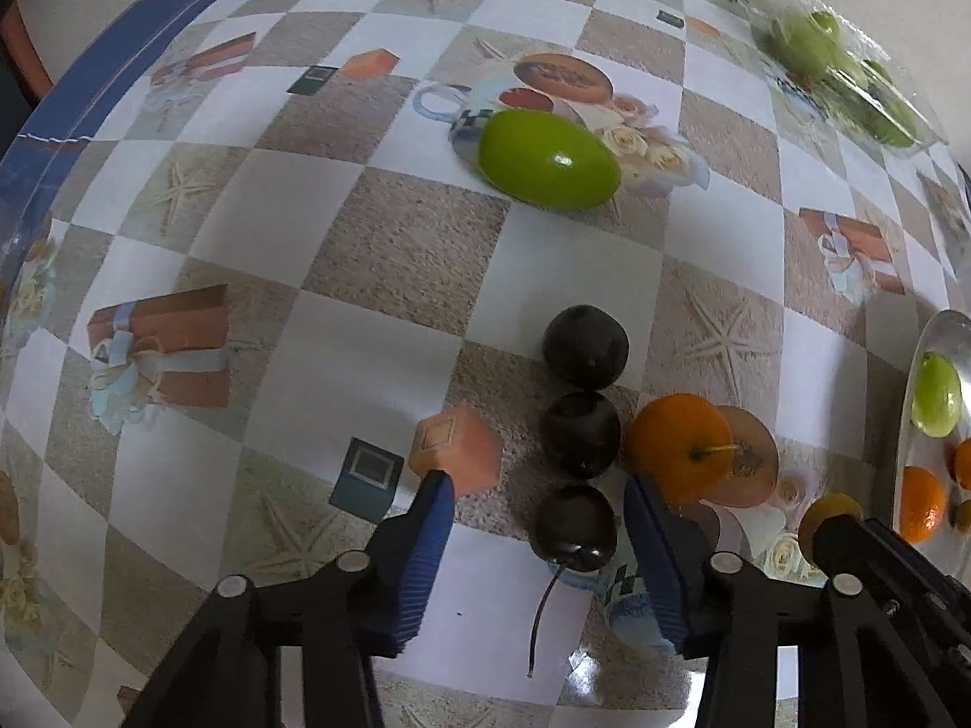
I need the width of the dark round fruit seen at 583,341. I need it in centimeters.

3 cm.

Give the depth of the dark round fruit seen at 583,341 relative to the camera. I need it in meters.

0.13 m.

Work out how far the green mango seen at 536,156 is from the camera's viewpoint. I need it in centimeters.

14 cm.

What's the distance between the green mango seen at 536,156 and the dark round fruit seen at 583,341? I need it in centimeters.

7 cm.

